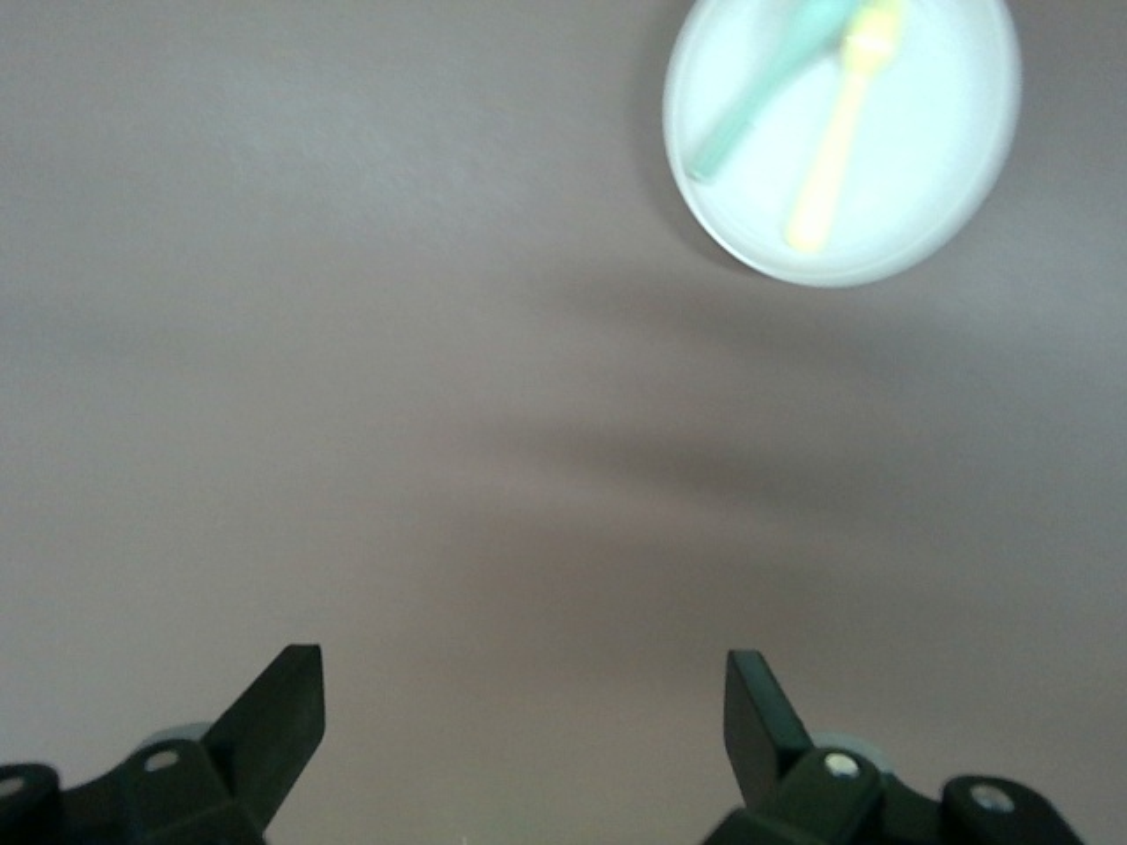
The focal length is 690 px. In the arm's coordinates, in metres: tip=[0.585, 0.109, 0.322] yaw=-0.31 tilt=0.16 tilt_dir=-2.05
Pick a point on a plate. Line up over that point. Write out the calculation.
Plate: at (937, 124)
Spot straight below the gripper: (565, 409)
Error right in the image ≈ 0.232 m
Error up in the image ≈ 0.176 m
Image right, in the arm's axes = (cos(yaw), sin(yaw)) = (cos(-0.31), sin(-0.31)) = (0.952, -0.305)
Image up, in the arm's axes = (-sin(yaw), cos(yaw)) = (0.305, 0.952)
Move = error right · image right + error up · image up = 0.232 · (0.952, -0.305) + 0.176 · (0.305, 0.952) = (0.275, 0.097) m
New position = tip + move = (0.585, 0.109) + (0.275, 0.097) = (0.860, 0.206) m
Distance to move = √(0.275² + 0.097²) = 0.292 m
Lined up before moving (within 0.02 m)? 0.292 ≥ 0.02, so no
